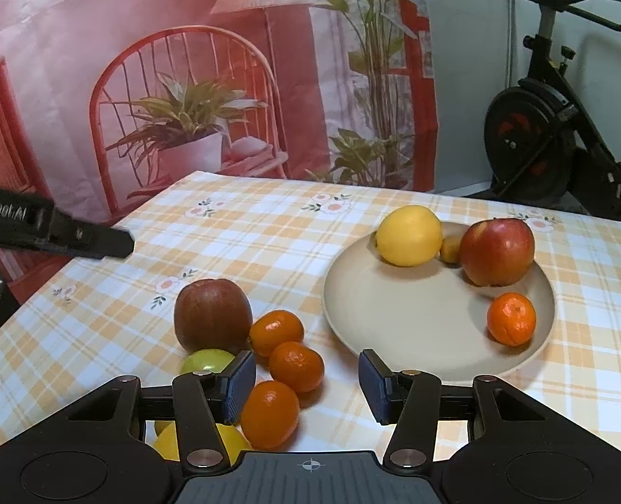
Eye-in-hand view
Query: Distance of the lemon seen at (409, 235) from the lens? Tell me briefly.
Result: I'd say 29.4 cm.
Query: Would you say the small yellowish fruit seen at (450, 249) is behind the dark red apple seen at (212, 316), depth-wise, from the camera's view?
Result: Yes
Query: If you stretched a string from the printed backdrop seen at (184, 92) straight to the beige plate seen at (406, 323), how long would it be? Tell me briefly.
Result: I'd say 62.1 cm.
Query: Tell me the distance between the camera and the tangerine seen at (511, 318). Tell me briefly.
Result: That's 21.2 cm.
